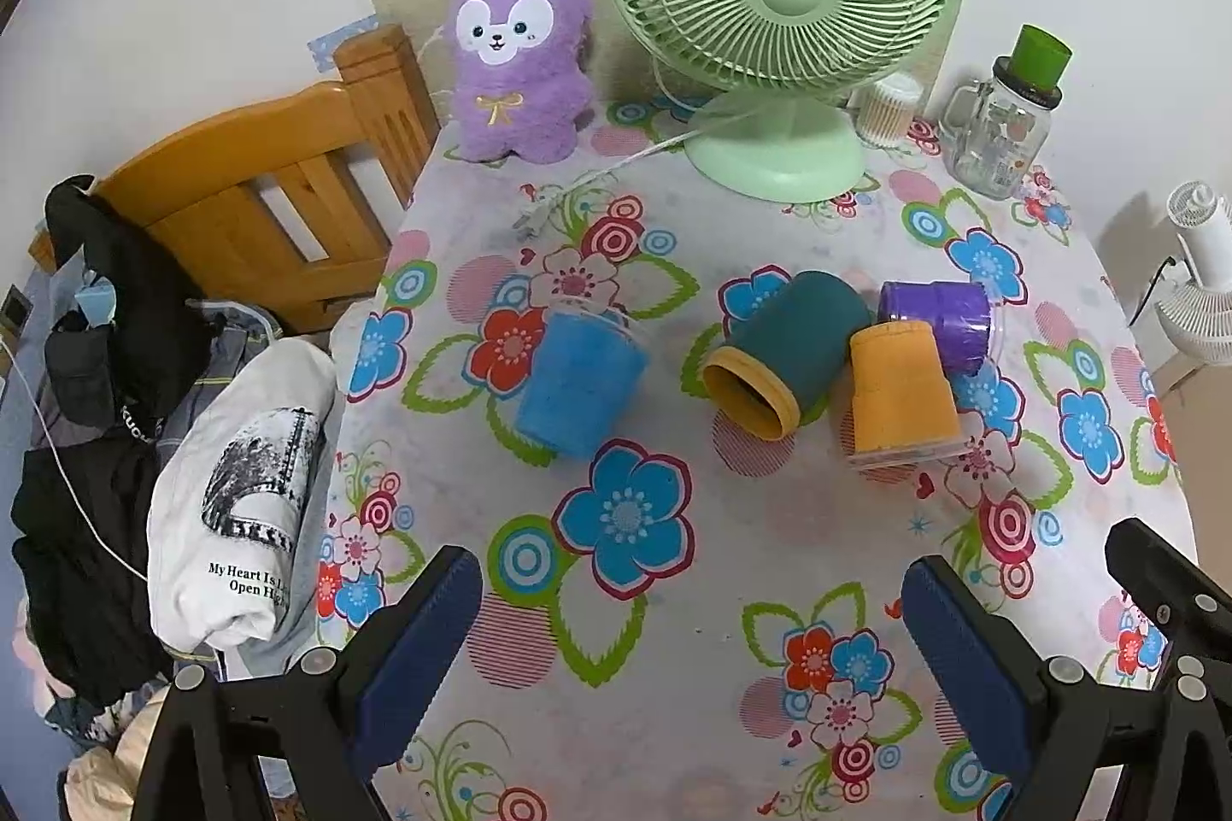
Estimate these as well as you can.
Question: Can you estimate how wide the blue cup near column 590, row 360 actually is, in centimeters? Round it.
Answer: 6

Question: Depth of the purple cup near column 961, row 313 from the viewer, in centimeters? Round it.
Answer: 31

